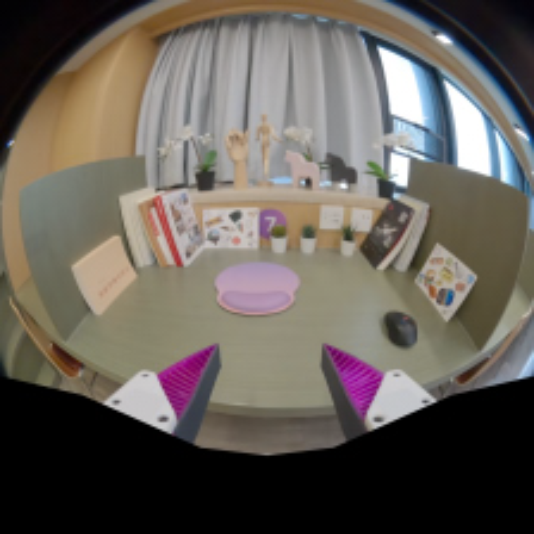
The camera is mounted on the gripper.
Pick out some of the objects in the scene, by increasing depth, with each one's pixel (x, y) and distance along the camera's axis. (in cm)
1. black computer mouse: [401, 330], 34.5 cm
2. book: [106, 272], 46.4 cm
3. white orchid plant: [404, 139], 51.4 cm
4. purple mouse pad: [258, 287], 54.2 cm
5. book: [146, 210], 57.2 cm
6. book: [404, 258], 59.7 cm
7. white orchid plant: [187, 134], 61.2 cm
8. book: [389, 232], 61.8 cm
9. book: [139, 244], 62.5 cm
10. book: [184, 237], 65.8 cm
11. wooden hand model: [237, 144], 68.6 cm
12. small potted plant: [346, 232], 70.8 cm
13. small potted plant: [308, 234], 72.3 cm
14. small potted plant: [277, 237], 72.4 cm
15. white orchid plant: [301, 134], 73.2 cm
16. pink horse figurine: [301, 168], 73.6 cm
17. wooden mannequin figure: [265, 132], 74.7 cm
18. book: [237, 227], 76.1 cm

